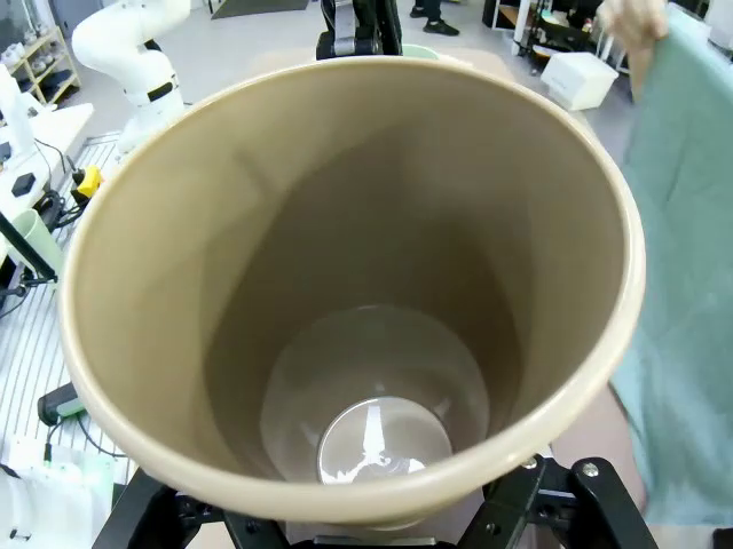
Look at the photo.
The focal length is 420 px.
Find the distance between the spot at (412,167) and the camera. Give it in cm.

I'd estimate 12.0 cm.

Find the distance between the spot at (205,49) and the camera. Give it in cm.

I'd estimate 265.9 cm.

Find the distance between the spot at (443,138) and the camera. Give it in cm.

I'd estimate 11.1 cm.

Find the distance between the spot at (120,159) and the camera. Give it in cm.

I'd estimate 76.2 cm.

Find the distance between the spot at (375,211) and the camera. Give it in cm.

I'd estimate 13.3 cm.

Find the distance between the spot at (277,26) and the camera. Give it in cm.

I'd estimate 282.9 cm.

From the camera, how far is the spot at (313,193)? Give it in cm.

Close to 12.7 cm.

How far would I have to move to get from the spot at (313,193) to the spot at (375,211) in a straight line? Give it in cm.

Close to 2.1 cm.

